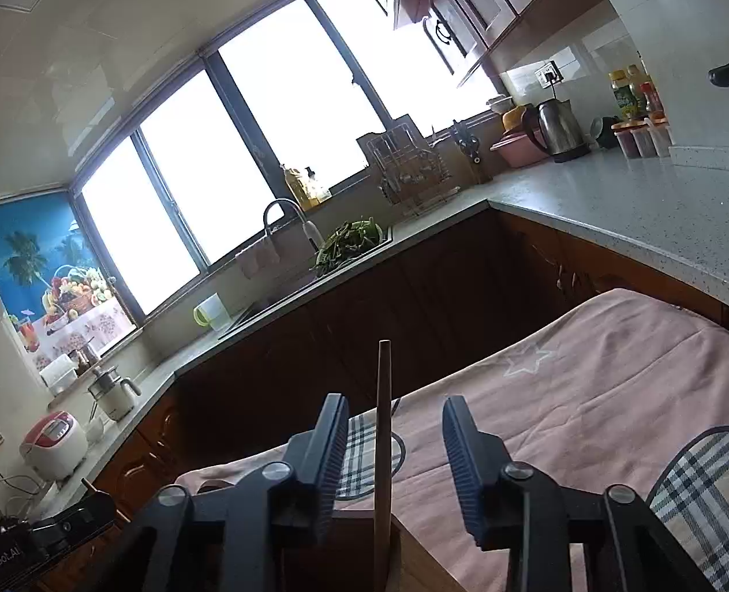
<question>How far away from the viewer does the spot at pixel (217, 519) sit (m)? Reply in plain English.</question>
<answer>Seen from the camera, the spot at pixel (217, 519) lies at a depth of 0.064 m.</answer>
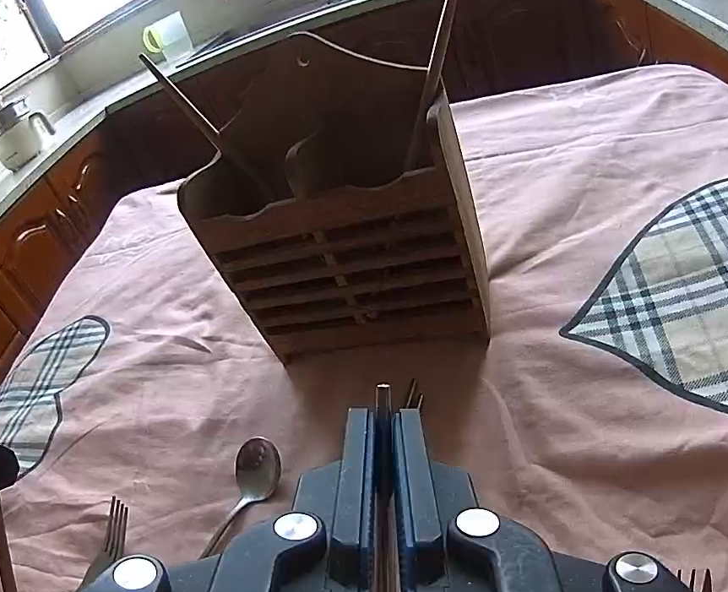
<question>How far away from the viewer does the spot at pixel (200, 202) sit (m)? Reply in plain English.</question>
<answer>Seen from the camera, the spot at pixel (200, 202) lies at a depth of 0.277 m.</answer>
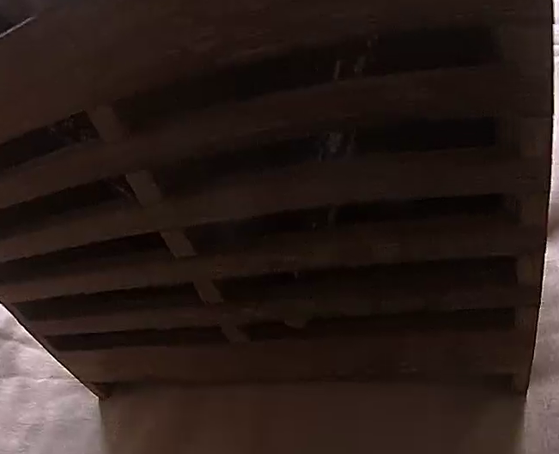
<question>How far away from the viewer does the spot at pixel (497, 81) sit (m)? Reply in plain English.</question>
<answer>Seen from the camera, the spot at pixel (497, 81) lies at a depth of 0.072 m.</answer>
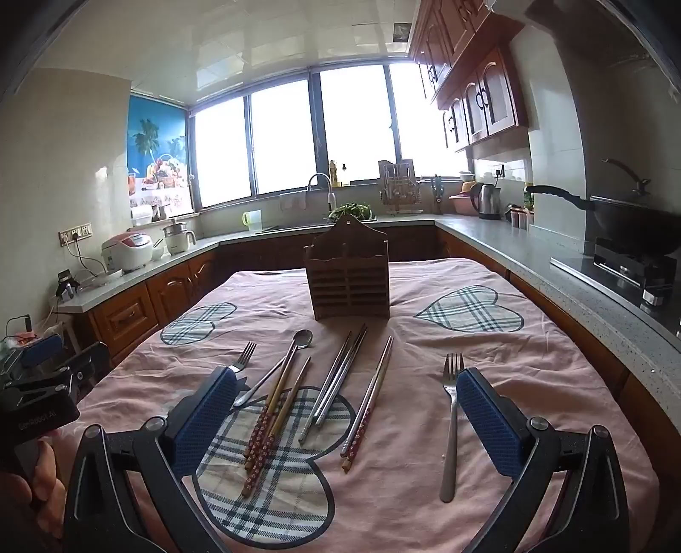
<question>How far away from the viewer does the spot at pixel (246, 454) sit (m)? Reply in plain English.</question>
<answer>Seen from the camera, the spot at pixel (246, 454) lies at a depth of 0.208 m.</answer>
